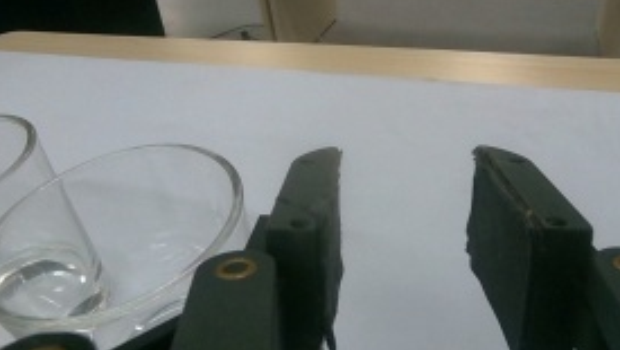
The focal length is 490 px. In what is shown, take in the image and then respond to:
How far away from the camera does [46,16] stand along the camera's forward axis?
1.440 metres

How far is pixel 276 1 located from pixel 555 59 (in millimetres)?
1523

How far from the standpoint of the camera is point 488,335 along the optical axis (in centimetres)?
19.0

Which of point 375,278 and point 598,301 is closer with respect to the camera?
point 598,301

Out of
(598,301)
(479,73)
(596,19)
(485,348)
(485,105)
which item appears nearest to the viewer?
(598,301)

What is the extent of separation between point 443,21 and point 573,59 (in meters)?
1.893

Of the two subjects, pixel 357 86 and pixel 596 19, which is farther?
pixel 596 19

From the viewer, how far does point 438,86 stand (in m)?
0.352

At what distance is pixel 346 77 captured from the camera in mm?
383

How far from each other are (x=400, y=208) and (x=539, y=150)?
0.096 m

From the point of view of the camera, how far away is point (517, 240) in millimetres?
73

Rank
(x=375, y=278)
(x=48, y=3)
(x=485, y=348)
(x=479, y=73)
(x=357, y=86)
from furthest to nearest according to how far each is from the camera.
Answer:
(x=48, y=3)
(x=479, y=73)
(x=357, y=86)
(x=375, y=278)
(x=485, y=348)

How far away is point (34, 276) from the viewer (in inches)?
6.35

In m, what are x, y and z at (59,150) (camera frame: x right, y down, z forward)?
(-0.169, -0.017, 0.353)

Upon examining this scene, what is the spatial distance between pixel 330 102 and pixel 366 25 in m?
1.969

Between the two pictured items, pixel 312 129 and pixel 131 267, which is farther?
pixel 312 129

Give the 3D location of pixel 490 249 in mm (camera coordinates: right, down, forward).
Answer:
(32, 13, 85)

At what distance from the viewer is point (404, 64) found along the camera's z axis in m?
0.432

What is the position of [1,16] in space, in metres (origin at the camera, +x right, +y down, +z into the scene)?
(-0.781, -0.404, 1.317)

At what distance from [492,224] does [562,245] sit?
0.017m

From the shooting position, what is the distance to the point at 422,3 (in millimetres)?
2340

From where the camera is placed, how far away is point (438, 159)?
284 millimetres

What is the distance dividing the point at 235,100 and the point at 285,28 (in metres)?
1.588
